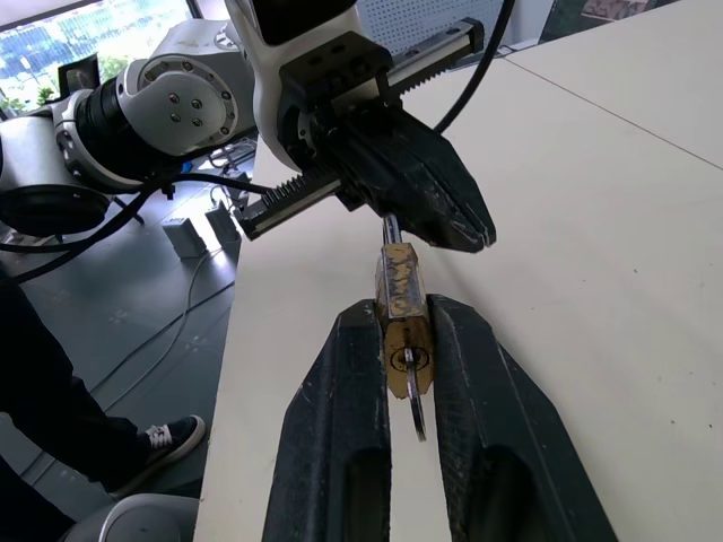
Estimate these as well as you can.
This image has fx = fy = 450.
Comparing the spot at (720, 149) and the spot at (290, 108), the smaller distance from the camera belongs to the spot at (290, 108).
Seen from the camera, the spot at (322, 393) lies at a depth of 7 cm.
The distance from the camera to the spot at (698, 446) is 18 cm.
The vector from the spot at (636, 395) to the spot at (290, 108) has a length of 20 cm.
